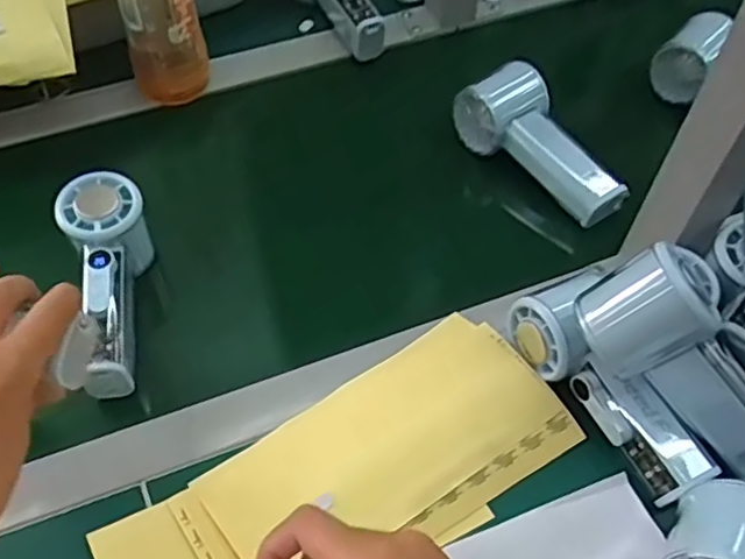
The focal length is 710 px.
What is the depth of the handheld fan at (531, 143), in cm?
56.7
